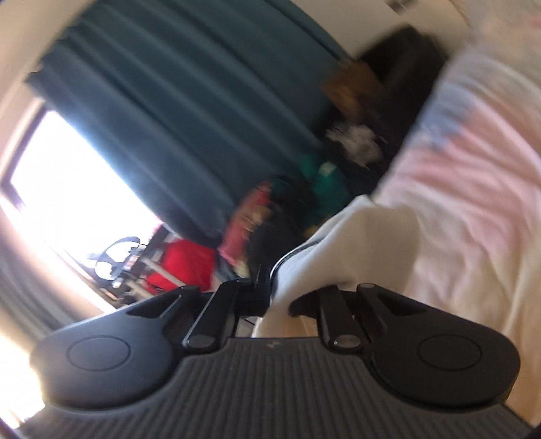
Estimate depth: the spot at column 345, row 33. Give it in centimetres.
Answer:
~116.8 centimetres.
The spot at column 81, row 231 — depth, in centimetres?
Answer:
~121.3 centimetres.
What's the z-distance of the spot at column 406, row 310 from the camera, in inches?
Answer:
~2.8 inches.
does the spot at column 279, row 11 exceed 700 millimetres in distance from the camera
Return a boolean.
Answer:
True
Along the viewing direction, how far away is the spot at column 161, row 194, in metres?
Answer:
~1.205 metres.
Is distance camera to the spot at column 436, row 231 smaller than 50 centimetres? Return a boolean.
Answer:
True
